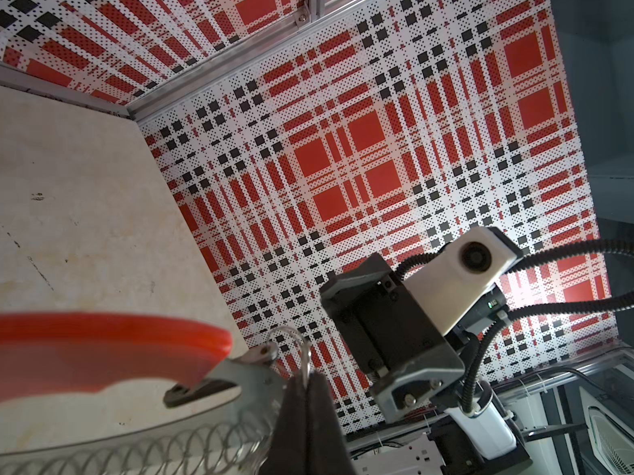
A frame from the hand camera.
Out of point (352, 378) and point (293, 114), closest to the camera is point (293, 114).
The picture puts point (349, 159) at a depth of 667 millimetres.
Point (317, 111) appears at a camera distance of 644 millimetres.
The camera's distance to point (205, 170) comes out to 669 millimetres.
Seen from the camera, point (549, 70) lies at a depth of 631 millimetres.
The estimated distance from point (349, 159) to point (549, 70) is 478 millimetres.
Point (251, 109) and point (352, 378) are 732 millimetres apart.
